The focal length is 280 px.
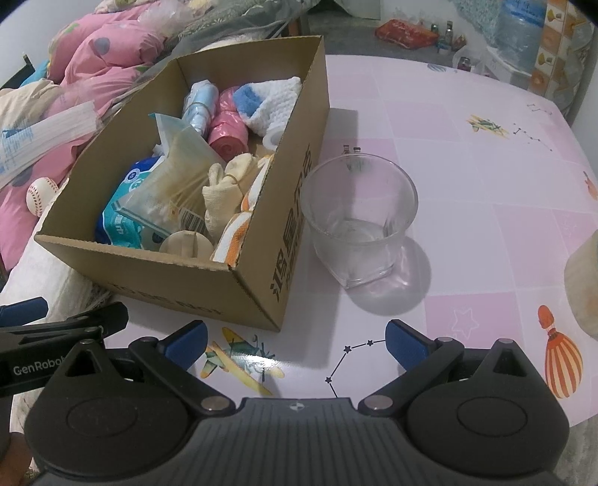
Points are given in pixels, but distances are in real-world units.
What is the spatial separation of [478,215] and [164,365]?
0.924 feet

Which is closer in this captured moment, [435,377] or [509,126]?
[435,377]

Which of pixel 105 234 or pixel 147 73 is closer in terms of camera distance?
pixel 105 234

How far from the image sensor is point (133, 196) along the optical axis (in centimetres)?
19.7

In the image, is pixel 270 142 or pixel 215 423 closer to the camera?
pixel 215 423

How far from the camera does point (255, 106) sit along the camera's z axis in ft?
0.991

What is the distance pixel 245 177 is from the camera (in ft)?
0.800

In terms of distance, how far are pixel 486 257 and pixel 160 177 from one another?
29.8cm

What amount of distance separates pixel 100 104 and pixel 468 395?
60.7cm

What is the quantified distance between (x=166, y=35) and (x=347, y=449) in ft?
2.937

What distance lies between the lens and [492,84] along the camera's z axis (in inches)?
14.03

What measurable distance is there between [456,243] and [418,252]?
4.0 cm

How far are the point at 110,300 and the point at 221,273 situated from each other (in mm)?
213

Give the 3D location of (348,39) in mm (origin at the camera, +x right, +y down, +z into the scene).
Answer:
(382, -1628, 1610)

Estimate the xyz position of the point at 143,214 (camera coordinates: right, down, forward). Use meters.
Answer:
(-0.128, -0.035, 0.205)

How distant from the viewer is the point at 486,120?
0.999 ft

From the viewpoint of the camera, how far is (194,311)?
213 mm

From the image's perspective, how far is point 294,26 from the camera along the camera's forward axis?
1.215m

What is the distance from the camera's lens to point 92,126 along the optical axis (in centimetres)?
35.9

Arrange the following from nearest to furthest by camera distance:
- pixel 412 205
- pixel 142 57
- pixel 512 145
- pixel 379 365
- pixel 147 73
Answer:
pixel 412 205
pixel 379 365
pixel 512 145
pixel 147 73
pixel 142 57

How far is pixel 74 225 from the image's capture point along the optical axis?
0.713ft

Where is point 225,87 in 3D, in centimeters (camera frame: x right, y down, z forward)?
(-9.9, -23.3, 32.6)

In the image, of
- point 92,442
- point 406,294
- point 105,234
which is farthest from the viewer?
point 105,234
